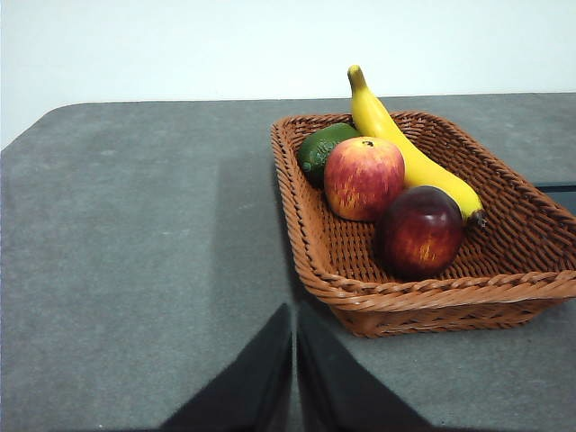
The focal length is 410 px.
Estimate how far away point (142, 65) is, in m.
0.666
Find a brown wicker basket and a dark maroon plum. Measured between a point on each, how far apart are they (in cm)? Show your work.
Brown wicker basket: at (315, 261), depth ≈ 23.3 cm
Dark maroon plum: at (418, 230), depth ≈ 27.3 cm
Offset in the image plane ≈ 7.3 cm
Depth offset = 27.3 − 23.3 = 4.0 cm
Distance = √(offset in the image plane² + depth offset²) = √(7.3² + 4.0²) = 8.3 cm
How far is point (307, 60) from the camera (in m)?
0.698
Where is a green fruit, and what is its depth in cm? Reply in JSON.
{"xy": [321, 148], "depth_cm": 39.6}
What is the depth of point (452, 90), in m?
0.763
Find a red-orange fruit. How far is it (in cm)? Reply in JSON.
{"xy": [364, 176], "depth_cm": 33.1}
